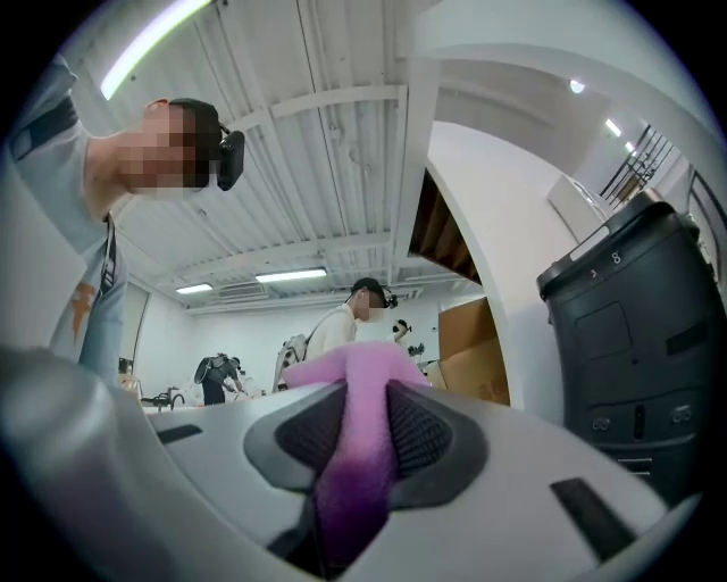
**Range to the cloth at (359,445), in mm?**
90 mm

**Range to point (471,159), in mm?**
1111 mm

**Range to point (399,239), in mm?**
2111 mm

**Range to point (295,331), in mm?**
3378 mm

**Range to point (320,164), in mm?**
1396 mm

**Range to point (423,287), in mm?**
3227 mm

